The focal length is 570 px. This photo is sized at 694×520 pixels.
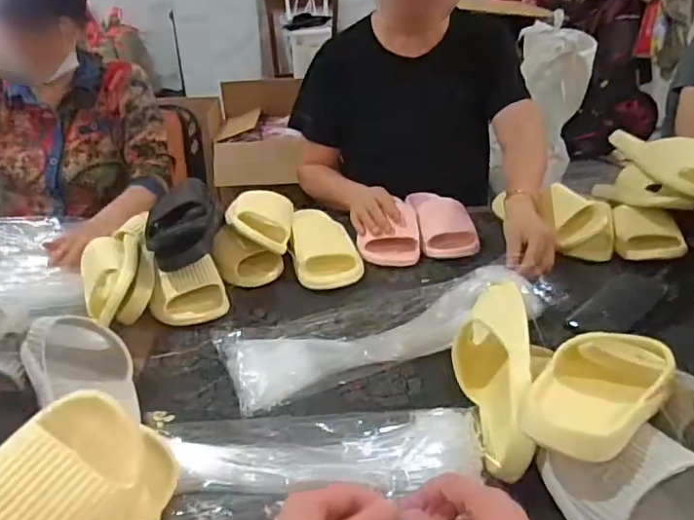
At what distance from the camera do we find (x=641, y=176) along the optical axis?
3.232 feet

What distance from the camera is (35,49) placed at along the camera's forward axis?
115.3 centimetres

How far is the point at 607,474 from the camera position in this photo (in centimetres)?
46.5

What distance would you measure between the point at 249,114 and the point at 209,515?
2376 mm

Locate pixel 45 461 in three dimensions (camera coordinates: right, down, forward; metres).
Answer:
(-0.206, 0.137, 0.384)

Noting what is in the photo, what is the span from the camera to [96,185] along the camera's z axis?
1.233 meters

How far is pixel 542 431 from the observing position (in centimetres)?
46.9

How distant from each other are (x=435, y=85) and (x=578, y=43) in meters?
1.741

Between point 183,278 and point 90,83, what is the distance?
66.5cm

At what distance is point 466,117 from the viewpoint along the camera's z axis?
3.726 feet

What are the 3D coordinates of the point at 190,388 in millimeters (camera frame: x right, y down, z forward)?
(-187, 153, 676)

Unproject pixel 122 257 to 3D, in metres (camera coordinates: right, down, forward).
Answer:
(-0.308, -0.004, 0.768)

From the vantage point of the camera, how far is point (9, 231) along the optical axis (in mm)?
993

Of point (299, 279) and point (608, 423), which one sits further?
point (299, 279)

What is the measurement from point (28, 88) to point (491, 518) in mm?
1227

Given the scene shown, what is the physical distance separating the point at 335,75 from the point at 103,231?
554 millimetres

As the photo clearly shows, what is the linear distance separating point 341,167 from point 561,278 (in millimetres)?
518

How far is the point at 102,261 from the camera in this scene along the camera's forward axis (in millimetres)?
755

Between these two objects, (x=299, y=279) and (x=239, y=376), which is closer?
(x=239, y=376)

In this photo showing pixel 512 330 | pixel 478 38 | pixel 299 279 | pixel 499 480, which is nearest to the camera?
pixel 499 480

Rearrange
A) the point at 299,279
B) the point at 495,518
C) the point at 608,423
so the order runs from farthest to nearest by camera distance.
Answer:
the point at 299,279, the point at 608,423, the point at 495,518

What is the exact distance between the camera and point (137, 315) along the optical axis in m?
0.799

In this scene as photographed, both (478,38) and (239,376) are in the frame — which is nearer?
(239,376)
